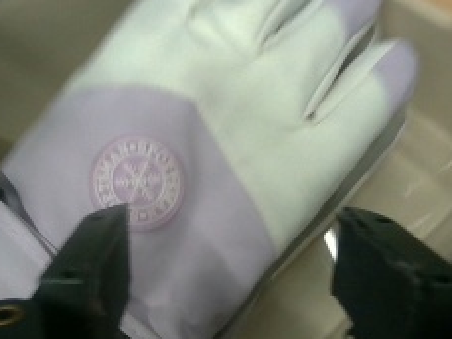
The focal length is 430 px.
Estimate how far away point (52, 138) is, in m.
0.14
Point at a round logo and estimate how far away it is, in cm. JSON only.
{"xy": [137, 182], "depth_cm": 13.3}
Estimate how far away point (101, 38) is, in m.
0.21
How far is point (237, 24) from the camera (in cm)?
15.0
